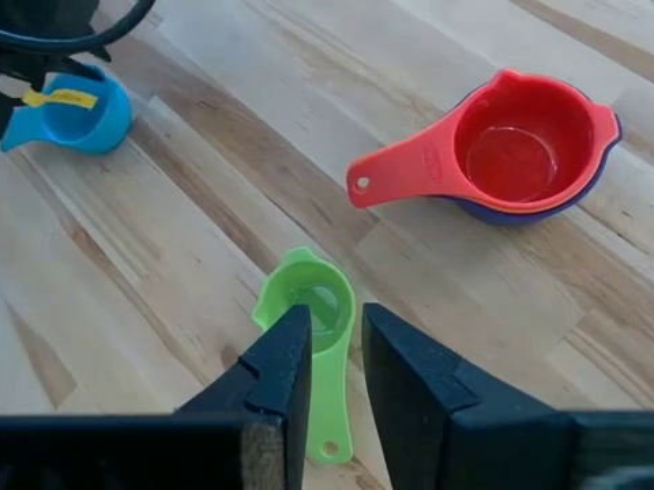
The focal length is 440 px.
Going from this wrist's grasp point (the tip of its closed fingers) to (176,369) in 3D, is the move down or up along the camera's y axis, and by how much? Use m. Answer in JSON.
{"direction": "down", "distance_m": 0.080}

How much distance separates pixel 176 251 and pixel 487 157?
0.807ft

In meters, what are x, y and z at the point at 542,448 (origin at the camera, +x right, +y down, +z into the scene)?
(0.020, 0.019, 0.043)

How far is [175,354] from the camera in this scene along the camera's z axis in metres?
0.347

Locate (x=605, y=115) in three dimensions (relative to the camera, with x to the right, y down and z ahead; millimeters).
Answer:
(148, -69, 245)

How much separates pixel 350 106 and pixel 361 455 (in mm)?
254

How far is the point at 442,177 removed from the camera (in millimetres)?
259

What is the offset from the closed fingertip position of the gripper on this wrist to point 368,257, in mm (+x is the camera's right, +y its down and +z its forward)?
(26, -9, 214)

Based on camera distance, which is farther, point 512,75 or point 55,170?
point 55,170

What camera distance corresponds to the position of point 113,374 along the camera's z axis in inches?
14.03

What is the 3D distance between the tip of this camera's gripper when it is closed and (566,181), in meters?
0.208

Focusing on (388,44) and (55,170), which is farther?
(55,170)

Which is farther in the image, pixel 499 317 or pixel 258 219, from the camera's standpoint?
pixel 258 219

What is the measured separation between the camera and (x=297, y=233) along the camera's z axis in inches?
13.32

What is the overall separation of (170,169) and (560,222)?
0.300 m

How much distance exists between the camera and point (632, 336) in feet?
0.915

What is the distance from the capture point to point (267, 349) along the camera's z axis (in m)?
0.078

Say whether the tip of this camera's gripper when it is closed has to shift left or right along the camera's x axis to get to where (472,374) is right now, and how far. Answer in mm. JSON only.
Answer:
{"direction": "right", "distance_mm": 19}

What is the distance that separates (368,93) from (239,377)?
31.0 cm

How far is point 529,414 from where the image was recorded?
0.060m

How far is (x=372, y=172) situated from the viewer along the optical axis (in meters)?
0.279

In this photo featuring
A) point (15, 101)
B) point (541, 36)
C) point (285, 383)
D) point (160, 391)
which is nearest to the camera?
point (285, 383)

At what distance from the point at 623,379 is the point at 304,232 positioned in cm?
22.4

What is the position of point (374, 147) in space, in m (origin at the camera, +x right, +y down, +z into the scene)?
(0.034, -0.073, 0.335)

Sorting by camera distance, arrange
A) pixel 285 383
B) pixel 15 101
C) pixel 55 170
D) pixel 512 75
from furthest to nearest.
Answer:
pixel 55 170
pixel 15 101
pixel 512 75
pixel 285 383

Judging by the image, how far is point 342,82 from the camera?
349mm

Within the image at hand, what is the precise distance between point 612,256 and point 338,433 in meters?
0.205
